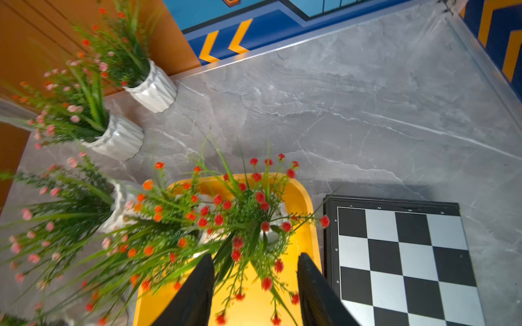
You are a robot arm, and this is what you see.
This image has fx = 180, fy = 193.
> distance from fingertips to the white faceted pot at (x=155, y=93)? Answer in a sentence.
The white faceted pot at (x=155, y=93) lies roughly 442 millimetres from the fingertips.
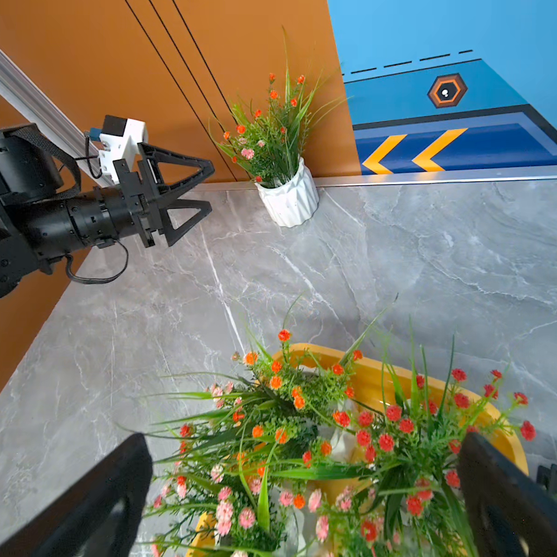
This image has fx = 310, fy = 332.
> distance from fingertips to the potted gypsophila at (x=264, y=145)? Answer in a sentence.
The potted gypsophila at (x=264, y=145) lies roughly 393 millimetres from the fingertips.
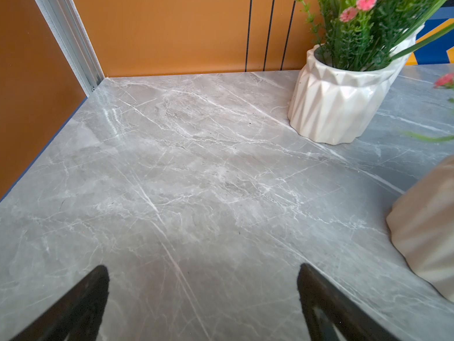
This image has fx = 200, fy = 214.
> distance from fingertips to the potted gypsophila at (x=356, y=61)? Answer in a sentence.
The potted gypsophila at (x=356, y=61) lies roughly 220 millimetres from the fingertips.
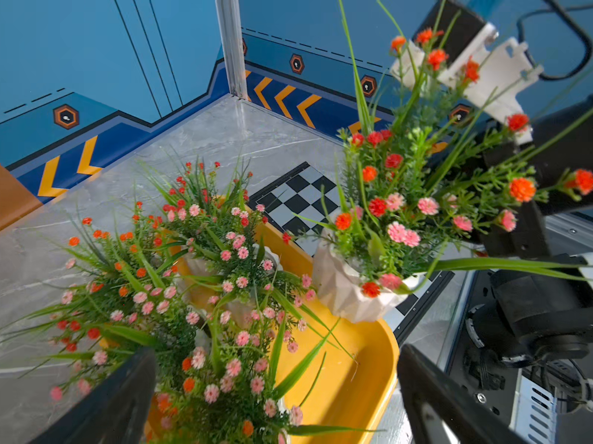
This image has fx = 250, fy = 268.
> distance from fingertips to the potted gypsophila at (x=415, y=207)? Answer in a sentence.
The potted gypsophila at (x=415, y=207) lies roughly 111 millimetres from the fingertips.
